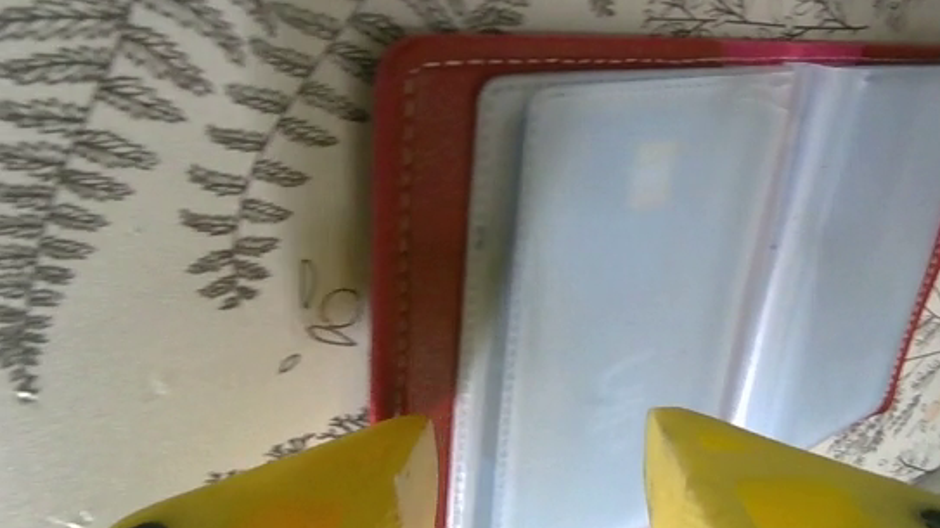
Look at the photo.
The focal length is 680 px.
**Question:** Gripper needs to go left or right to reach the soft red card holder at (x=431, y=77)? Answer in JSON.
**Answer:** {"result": "left"}

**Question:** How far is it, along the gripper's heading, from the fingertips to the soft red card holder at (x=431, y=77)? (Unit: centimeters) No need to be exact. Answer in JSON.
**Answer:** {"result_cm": 1}

